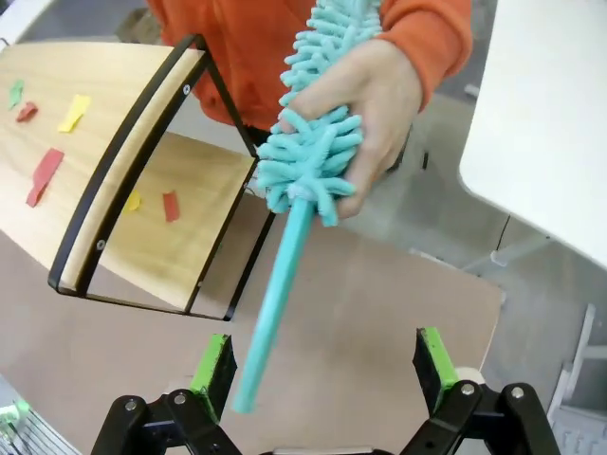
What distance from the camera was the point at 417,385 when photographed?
1.471ft

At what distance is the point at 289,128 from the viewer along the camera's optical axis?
194 mm

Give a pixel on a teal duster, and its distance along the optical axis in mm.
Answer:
(305, 156), 186 mm

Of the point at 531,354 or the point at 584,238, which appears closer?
the point at 584,238

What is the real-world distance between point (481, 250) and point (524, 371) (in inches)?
20.06

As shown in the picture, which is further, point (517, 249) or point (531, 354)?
point (531, 354)

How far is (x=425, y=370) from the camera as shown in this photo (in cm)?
11.6

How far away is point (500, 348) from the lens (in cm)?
109.1

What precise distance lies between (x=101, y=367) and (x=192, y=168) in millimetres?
435

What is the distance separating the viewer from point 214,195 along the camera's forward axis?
41.2 centimetres

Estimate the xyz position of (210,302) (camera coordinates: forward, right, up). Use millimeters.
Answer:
(552, -139, -108)

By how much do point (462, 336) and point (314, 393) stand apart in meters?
0.234

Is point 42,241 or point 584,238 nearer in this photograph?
point 42,241

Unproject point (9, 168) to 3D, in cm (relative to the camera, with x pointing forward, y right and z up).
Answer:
(27.8, -30.8, 7.5)

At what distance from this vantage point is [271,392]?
493mm

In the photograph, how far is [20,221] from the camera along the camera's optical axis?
252mm

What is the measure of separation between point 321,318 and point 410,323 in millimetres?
131

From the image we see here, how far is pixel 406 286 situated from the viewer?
1.606ft

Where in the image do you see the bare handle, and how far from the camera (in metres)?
(276, 303), 0.183 metres

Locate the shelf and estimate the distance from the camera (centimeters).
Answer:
(105, 142), 25.0 centimeters
